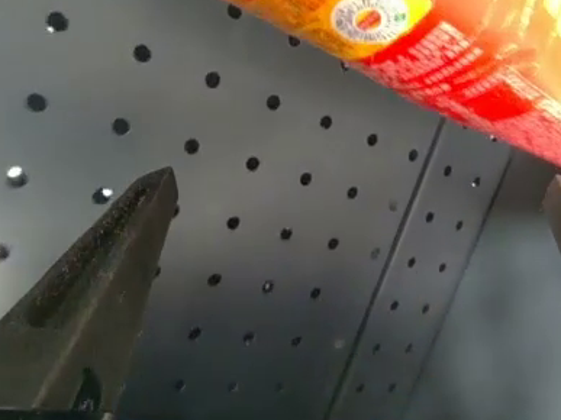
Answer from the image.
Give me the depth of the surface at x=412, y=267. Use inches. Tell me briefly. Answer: 9.6 inches or so.
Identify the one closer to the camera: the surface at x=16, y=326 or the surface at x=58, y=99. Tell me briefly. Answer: Looks like the surface at x=16, y=326.
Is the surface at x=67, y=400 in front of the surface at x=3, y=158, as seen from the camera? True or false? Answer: True
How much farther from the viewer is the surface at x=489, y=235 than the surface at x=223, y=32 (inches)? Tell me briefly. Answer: 3.2 inches behind.
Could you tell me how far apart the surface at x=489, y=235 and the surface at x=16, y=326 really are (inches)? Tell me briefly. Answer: roughly 9.2 inches
